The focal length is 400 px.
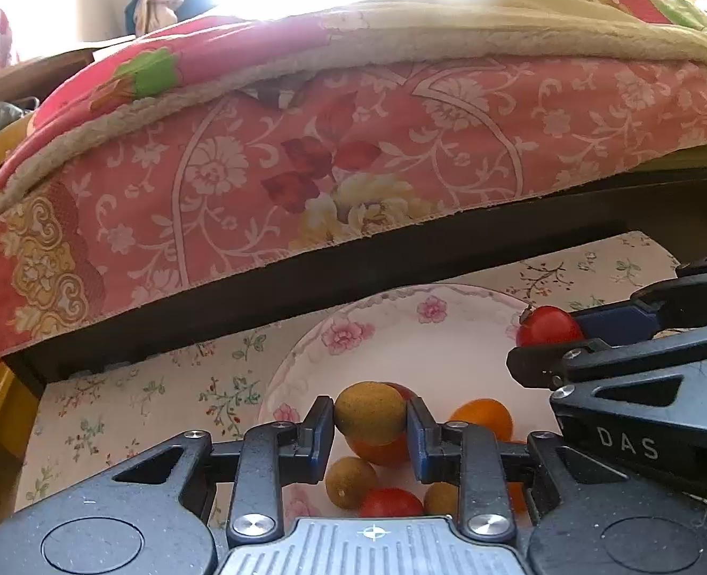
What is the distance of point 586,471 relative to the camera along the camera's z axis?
75 millimetres

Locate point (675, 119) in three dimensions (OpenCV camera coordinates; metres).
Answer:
(0.280, -0.157, 0.243)

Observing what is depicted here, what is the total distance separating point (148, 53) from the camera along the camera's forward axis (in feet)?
0.70

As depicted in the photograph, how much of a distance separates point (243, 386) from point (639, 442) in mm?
236

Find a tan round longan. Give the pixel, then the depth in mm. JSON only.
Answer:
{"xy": [370, 412], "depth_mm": 135}

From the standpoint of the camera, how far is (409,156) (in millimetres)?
251

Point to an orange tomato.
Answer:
(484, 416)

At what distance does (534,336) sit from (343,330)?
12.2 cm

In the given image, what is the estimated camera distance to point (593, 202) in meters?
0.28

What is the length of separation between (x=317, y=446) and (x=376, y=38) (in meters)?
0.23

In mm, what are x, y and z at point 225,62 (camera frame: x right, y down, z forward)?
(-79, -139, 209)

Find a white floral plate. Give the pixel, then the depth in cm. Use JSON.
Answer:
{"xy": [407, 323], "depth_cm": 24.9}

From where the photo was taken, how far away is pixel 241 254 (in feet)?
0.87

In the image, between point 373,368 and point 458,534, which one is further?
point 373,368

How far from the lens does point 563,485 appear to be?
2.59 inches

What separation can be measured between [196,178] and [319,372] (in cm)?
14.9

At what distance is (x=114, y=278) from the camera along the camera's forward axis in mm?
260

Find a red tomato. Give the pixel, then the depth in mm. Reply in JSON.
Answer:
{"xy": [391, 503], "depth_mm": 153}

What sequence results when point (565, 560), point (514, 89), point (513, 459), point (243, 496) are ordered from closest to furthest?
point (565, 560)
point (243, 496)
point (513, 459)
point (514, 89)

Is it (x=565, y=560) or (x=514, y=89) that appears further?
(x=514, y=89)

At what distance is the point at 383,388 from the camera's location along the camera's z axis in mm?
142
